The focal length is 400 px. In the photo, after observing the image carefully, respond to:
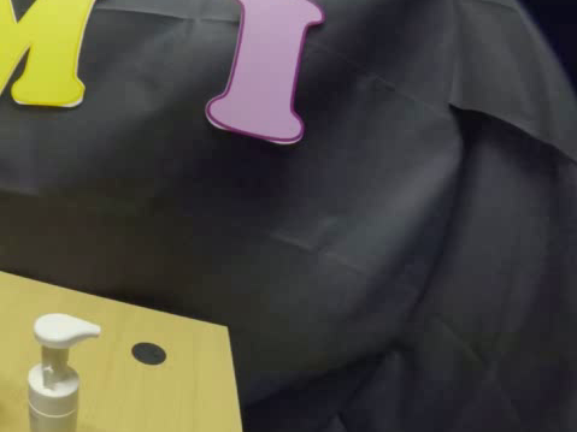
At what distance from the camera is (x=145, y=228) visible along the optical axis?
2.275 ft

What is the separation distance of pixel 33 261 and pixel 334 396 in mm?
802

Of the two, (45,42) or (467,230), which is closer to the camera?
(45,42)

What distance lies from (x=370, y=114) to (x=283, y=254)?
1.179 ft

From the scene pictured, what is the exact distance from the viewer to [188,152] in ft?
2.22

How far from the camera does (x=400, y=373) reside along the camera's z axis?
845 mm

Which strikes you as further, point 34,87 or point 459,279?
point 459,279

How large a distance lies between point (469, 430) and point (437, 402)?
112mm

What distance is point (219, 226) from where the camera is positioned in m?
0.73

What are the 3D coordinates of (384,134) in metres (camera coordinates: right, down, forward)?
(0.199, -0.190, 0.768)

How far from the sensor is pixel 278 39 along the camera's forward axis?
666 mm

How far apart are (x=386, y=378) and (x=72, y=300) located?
739mm

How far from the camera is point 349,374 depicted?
90.2cm

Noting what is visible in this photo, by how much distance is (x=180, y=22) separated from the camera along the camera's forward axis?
62.8 centimetres

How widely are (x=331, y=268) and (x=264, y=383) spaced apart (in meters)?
0.35

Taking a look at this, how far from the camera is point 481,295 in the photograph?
0.74 metres

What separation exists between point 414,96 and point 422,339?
578 millimetres

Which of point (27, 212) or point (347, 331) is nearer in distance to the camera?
point (27, 212)

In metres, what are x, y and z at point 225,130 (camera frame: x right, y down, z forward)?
(-0.098, -0.172, 0.684)

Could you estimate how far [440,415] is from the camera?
2.320 ft

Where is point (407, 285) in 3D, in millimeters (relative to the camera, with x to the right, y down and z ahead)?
(278, 158, 871)
